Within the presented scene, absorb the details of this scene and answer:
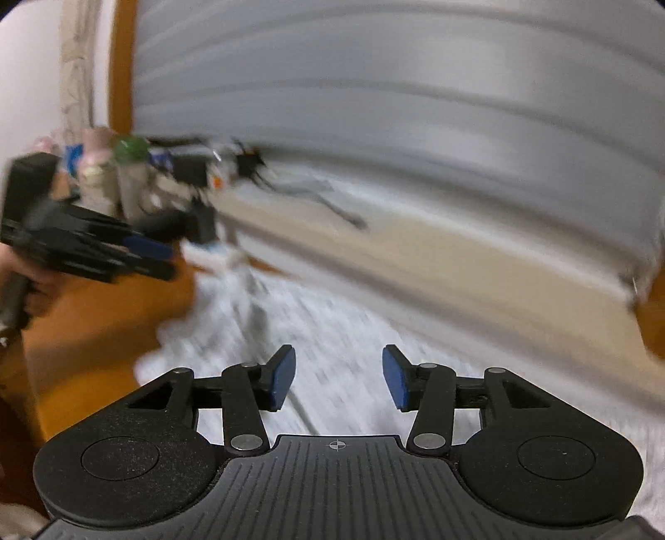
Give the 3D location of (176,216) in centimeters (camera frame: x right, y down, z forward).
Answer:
(-32.2, -12.3, 54.1)

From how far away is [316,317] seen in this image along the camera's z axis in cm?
39.0

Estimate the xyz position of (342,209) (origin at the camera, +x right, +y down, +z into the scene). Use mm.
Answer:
(3, -97, 422)

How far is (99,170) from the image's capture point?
0.56 metres

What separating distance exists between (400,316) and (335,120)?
0.28 meters

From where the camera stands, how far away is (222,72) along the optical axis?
477 millimetres

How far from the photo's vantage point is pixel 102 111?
87.7cm

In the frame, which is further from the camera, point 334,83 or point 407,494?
point 334,83

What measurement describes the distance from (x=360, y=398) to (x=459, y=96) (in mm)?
347

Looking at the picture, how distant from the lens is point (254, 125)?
0.49 meters

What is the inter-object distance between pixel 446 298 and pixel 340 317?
14.5 centimetres

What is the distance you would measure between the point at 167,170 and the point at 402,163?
543 millimetres

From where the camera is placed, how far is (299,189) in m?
0.46

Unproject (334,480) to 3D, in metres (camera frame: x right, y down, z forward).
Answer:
(-0.001, 0.036, 0.047)

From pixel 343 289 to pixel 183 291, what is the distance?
0.24 m

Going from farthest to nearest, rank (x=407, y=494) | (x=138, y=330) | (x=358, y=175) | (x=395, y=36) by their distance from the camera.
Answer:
(x=358, y=175) → (x=138, y=330) → (x=395, y=36) → (x=407, y=494)

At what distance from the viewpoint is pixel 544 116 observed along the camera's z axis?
24.3cm

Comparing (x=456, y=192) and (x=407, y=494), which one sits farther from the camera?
(x=456, y=192)

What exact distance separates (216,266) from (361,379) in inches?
11.17

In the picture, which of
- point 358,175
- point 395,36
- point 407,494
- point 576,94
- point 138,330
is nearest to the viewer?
point 407,494

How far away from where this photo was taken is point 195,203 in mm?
465

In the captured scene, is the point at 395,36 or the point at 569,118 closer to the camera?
the point at 569,118

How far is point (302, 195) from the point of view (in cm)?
45.3
